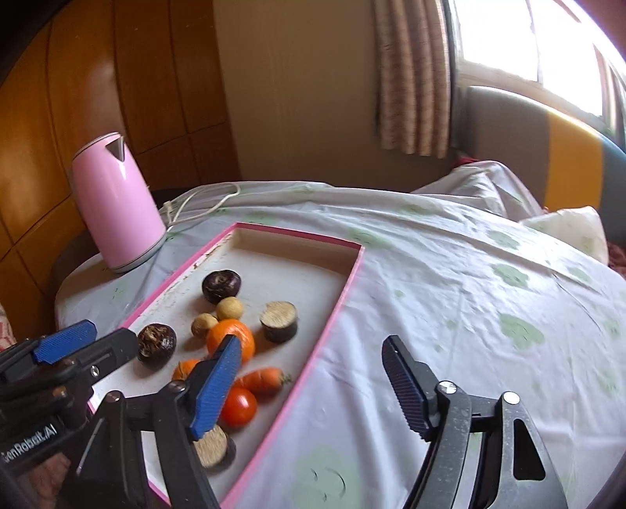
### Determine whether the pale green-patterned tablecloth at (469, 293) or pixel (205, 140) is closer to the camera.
the pale green-patterned tablecloth at (469, 293)

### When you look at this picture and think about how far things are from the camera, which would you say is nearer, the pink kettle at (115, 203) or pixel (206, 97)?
the pink kettle at (115, 203)

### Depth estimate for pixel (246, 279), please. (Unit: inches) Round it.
11 inches

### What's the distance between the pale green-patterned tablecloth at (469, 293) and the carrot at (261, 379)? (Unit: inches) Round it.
9 inches

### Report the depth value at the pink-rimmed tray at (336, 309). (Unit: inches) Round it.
8 inches

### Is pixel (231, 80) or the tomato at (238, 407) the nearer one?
the tomato at (238, 407)

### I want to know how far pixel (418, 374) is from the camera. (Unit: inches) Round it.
3 inches

